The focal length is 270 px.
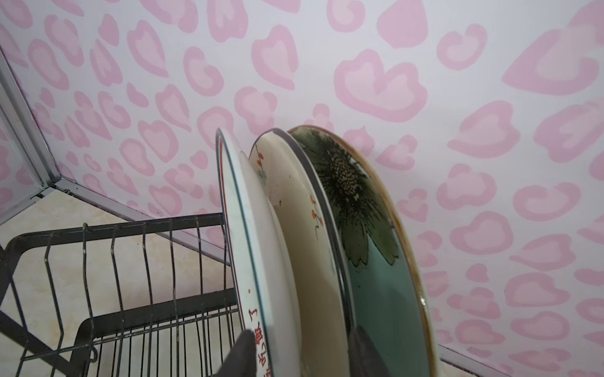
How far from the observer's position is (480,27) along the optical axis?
24.7cm

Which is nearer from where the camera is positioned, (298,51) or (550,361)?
(298,51)

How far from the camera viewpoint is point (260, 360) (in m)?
0.10

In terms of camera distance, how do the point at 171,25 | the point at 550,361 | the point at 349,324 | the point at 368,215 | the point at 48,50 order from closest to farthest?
the point at 349,324, the point at 368,215, the point at 171,25, the point at 48,50, the point at 550,361

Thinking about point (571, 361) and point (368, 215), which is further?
point (571, 361)

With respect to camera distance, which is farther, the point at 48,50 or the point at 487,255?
the point at 48,50

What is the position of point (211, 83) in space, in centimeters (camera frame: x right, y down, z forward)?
(-12.0, -13.0, 35.8)

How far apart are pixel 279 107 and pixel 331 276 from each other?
0.888ft

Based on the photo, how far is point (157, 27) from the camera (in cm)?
33.7

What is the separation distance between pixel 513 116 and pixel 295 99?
0.23 m

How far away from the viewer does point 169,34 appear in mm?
338

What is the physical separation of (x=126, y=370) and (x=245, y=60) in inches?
16.71

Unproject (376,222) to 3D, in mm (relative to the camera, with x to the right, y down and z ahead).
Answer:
(35, 15, 127)

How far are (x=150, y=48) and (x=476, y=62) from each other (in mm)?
385

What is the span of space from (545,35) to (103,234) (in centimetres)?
42.9

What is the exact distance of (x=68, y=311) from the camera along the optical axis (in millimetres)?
411

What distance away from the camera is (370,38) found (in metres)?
0.28

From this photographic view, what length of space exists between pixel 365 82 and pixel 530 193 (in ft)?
0.73

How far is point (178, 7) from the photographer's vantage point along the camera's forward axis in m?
0.32

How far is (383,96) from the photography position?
304mm

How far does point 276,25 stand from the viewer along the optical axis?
0.30 metres

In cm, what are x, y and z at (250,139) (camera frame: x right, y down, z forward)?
(-7.4, -6.6, 38.9)

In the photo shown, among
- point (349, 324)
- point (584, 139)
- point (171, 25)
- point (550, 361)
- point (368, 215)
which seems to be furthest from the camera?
point (550, 361)
